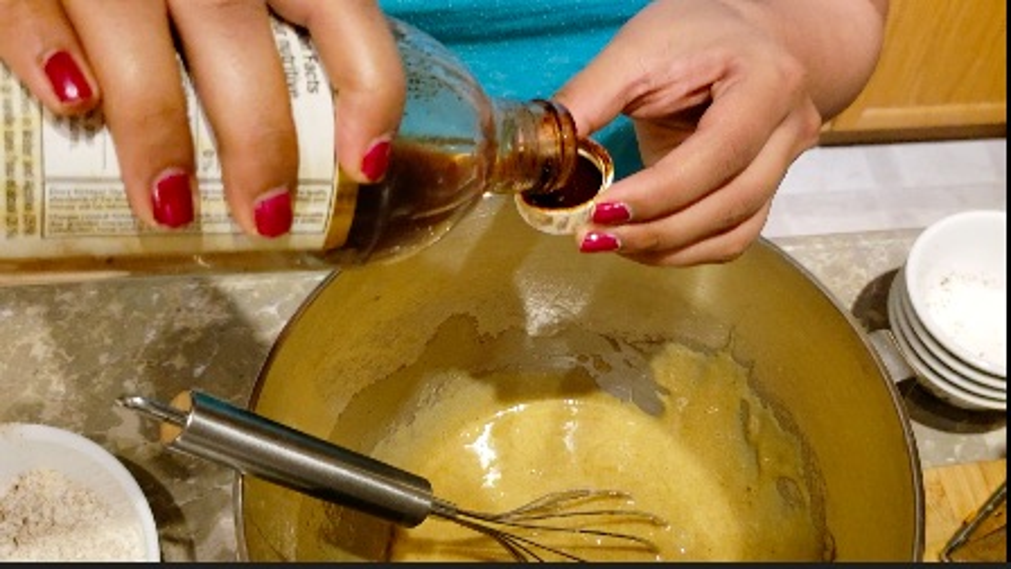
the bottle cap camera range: 23.4 in
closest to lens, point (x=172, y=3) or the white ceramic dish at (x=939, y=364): point (x=172, y=3)
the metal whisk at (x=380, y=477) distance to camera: 24.5 in
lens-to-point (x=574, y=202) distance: 23.4 in
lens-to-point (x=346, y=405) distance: 28.6 in
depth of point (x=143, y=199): 19.2 in
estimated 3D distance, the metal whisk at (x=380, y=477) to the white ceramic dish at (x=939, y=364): 11.1 in
